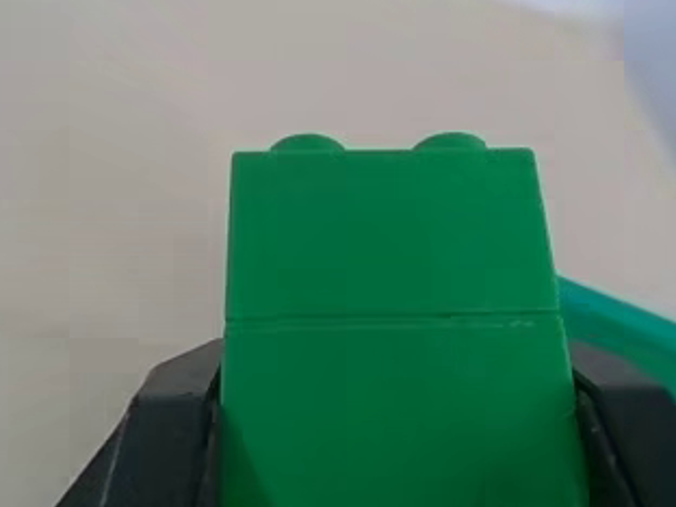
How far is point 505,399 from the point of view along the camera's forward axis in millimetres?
76

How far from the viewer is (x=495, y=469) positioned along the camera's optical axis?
0.073 m

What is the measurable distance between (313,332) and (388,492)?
0.053 ft

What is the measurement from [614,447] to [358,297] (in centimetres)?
2.6

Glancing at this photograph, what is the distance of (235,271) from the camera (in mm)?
82

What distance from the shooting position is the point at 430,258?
0.083m

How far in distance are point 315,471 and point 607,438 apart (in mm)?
25

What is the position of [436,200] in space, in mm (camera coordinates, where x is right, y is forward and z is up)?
(10, 86, 5)

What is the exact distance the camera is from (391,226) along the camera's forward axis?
0.276 ft

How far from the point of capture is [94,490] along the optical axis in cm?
6.5

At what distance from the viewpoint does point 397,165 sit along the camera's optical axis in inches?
3.47

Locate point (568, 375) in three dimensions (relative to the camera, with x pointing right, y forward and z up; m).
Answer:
(0.021, 0.077, -0.011)

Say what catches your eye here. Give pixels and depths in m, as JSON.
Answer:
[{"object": "green block", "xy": [391, 367], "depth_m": 0.077}]

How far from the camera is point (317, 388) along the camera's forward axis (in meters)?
0.076
